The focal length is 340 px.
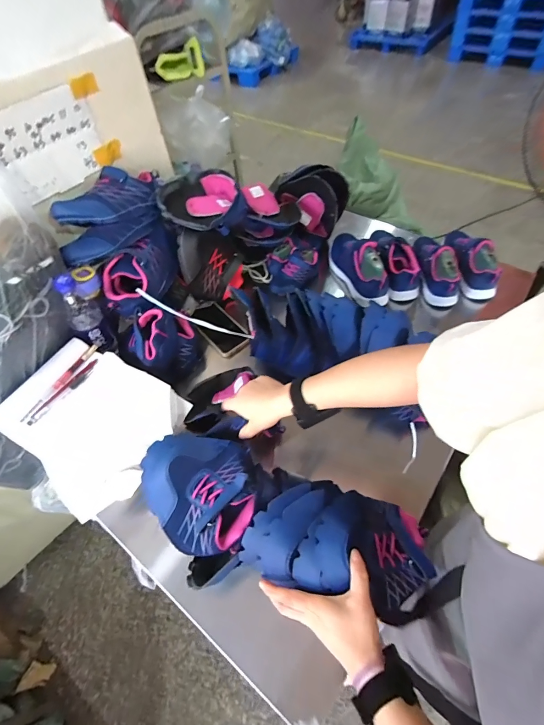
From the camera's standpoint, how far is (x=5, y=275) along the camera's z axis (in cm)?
52.3

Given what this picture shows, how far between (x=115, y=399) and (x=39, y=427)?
0.125m

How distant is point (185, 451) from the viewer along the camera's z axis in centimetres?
51.8

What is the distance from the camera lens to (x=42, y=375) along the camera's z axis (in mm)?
606

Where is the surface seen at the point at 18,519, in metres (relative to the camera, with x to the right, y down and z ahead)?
(-0.773, 0.481, 1.032)

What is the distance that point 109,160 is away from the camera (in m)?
0.674

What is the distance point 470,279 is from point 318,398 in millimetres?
554

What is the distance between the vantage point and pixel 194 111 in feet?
3.396

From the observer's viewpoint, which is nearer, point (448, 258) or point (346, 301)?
point (346, 301)

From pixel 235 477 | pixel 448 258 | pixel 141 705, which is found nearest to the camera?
pixel 235 477

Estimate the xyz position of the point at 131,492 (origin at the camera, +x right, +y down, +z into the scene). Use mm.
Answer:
(-221, 204, 532)

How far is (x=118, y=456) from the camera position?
53.1 cm

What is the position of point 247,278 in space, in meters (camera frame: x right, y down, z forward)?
(-0.064, -0.221, 0.894)

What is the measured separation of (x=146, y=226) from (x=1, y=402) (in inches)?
16.29

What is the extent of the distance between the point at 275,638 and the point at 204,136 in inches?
47.40

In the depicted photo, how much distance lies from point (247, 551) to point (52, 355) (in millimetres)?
491

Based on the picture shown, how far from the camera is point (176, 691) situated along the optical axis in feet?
3.363

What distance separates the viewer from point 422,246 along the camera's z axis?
0.818 meters

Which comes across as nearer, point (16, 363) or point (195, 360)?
point (16, 363)

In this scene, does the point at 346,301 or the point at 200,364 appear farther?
the point at 200,364

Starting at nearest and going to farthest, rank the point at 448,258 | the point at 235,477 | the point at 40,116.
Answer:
the point at 235,477
the point at 40,116
the point at 448,258

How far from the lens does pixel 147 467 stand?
20.82 inches

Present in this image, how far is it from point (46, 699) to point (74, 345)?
94.4cm
